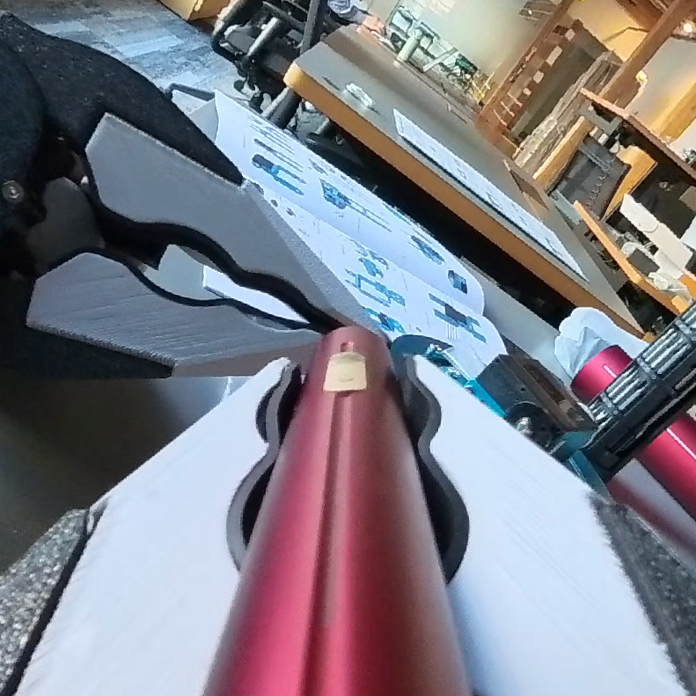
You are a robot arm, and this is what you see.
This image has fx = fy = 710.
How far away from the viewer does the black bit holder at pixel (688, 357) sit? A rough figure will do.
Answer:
49cm
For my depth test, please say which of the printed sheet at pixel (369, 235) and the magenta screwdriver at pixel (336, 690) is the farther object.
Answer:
the printed sheet
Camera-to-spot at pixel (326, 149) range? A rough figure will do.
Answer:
157cm
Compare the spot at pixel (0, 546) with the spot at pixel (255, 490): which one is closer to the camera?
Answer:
the spot at pixel (255, 490)
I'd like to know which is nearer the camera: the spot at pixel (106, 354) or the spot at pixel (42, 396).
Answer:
the spot at pixel (106, 354)
